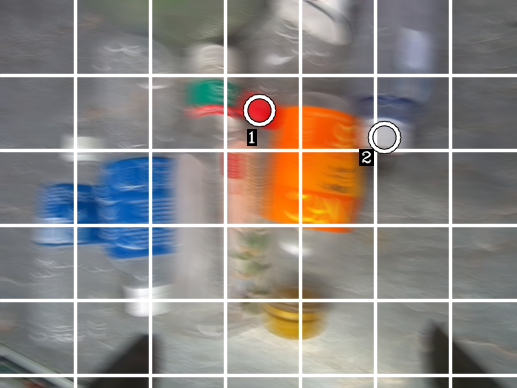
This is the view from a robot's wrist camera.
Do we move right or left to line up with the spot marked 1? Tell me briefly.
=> Left!
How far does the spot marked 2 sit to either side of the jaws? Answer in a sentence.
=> It comes to 0.06 m right.
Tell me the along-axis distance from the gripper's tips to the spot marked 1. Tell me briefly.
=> 0.18 m from the fingertips.
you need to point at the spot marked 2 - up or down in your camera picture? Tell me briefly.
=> Direction: up.
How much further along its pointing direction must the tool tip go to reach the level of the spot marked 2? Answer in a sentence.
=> It's 0.14 m.
